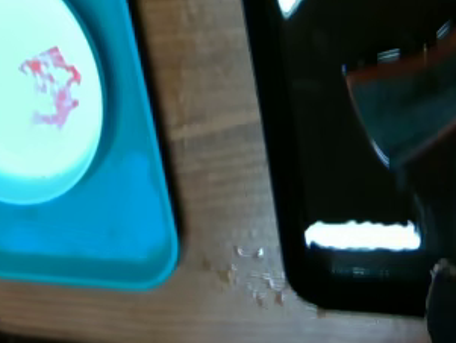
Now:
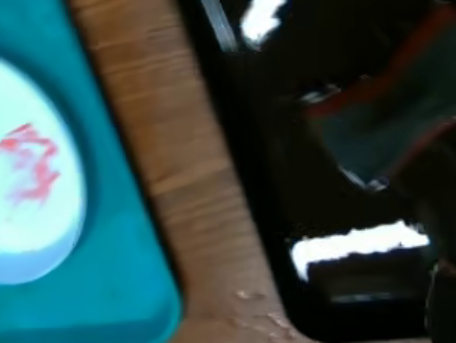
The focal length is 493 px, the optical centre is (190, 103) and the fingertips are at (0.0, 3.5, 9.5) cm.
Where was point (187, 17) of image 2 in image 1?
out of view
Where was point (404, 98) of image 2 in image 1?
[448, 75]
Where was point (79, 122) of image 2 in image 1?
[108, 55]
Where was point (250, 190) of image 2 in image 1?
[271, 148]
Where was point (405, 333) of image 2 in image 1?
[399, 311]
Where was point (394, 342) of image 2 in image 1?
[386, 319]
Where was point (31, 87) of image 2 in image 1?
[65, 11]
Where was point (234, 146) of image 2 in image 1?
[262, 101]
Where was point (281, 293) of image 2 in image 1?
[283, 256]
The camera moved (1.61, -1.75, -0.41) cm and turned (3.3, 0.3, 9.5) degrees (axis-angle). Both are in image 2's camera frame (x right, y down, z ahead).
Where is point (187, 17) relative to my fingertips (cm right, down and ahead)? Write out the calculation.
In image 1: out of view, so can't triangulate
Depth ≈ 27.5 cm
Right of the camera = (x - centre x) · depth / focal length = (187 - 190) · 27.5 / 493 = -0.2 cm
Down from the camera = (y - centre y) · depth / focal length = (17 - 103) · 27.5 / 493 = -4.8 cm
From the fingertips = (right, down, depth) - fingertips = (-0.2, -4.8, 27.5) - (0.0, 3.5, 9.5) = (-0.2, -8.3, 18.0) cm
Would closing now pinch that exact spot? no
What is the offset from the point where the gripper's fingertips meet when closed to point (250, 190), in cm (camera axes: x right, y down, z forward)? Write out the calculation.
In image 1: (271, 148)
Lens distortion: small
With the camera's turn undone = (271, 148) rotated by (-3.3, -0.3, -9.5) degrees = (278, 163)
Disparity in x = 278 - 250 = 28 px
Pixels from centre = 278 - 190 = 88 px
Depth = (focal length · move right - pixels from centre · move ahead) / disparity = (493 · 1.61 - 88 · (-0.41)) / 28 = (793.73 - (-36.08)) / 28 = 829.81 / 28 = 29.6 cm
Right of the camera = (x - centre x) · depth / focal length = (250 - 190) · 29.6 / 493 = 3.6 cm
Down from the camera = (y - centre y) · depth / focal length = (190 - 103) · 29.6 / 493 = 5.2 cm
From the fingertips = (right, down, depth) - fingertips = (3.6, 5.2, 29.6) - (0.0, 3.5, 9.5) = (3.6, 1.7, 20.1) cm
Would closing now pinch that exact spot? no
